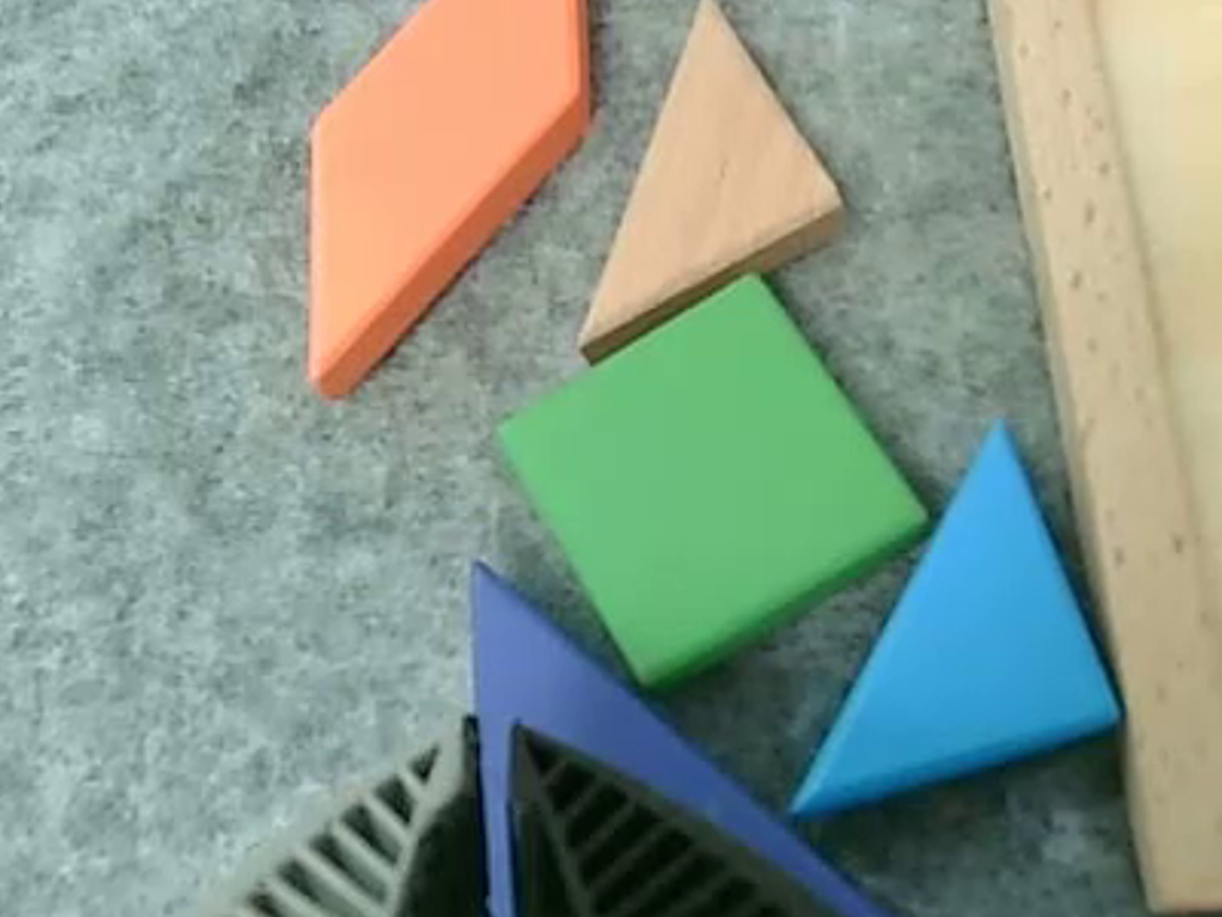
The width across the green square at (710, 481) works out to 0.034 m.
